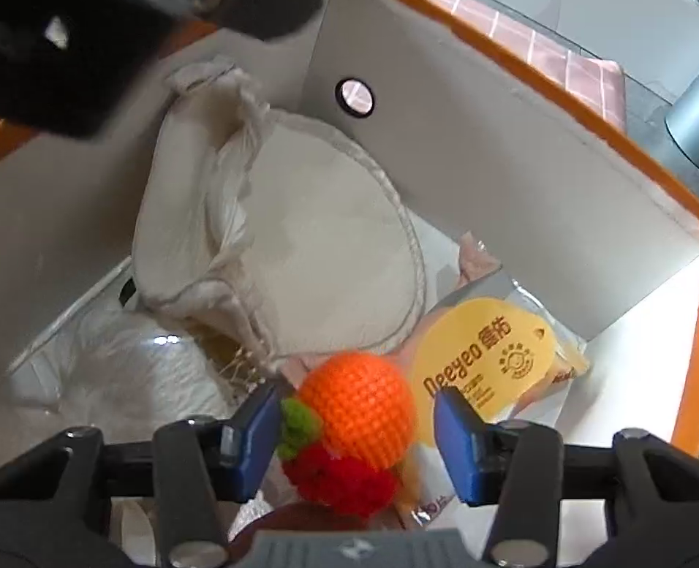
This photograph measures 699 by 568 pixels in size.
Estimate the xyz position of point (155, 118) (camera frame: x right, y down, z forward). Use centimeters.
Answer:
(-7.2, -6.1, 18.9)

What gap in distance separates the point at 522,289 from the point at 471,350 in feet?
0.28

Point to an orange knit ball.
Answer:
(359, 409)

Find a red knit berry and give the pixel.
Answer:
(341,482)

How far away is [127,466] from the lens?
85 mm

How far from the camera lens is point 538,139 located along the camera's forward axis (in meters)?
0.22

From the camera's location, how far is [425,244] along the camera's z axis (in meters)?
0.28

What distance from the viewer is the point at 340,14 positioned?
230 mm

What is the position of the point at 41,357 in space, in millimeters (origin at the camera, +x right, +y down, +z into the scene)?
(-130, 31, 204)

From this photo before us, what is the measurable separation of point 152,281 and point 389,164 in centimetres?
13.9

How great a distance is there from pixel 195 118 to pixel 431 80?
0.10m

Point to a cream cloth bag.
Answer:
(289, 229)

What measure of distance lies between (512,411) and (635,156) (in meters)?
0.12

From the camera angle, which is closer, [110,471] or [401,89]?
[110,471]

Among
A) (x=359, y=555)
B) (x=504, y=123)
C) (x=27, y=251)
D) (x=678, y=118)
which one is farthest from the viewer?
(x=678, y=118)

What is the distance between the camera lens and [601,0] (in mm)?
1184

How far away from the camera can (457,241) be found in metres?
0.29

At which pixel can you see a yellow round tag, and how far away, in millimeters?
(483, 361), 213 millimeters

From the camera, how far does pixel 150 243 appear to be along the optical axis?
200mm

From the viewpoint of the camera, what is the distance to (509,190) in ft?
0.81

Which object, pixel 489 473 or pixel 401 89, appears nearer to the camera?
pixel 489 473
